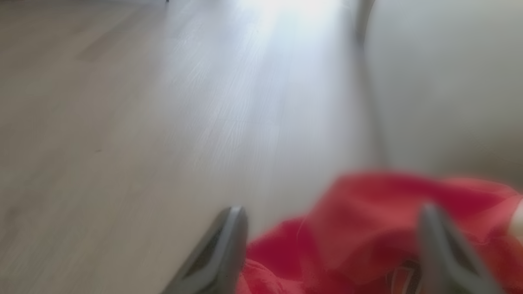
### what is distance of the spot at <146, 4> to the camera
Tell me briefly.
Looks like 225.0 cm.

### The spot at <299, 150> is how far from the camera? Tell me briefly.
Approximately 115.3 cm.

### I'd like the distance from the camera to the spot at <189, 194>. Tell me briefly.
About 99.2 cm from the camera.

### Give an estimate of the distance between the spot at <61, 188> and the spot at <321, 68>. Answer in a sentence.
My estimate is 100.4 cm.

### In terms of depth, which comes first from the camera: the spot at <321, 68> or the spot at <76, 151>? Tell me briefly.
The spot at <76, 151>.

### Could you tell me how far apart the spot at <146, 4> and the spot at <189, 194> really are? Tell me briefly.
Looks like 155.1 cm.

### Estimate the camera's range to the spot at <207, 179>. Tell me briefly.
Close to 103.9 cm.

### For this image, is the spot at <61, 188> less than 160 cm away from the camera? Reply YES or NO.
YES.

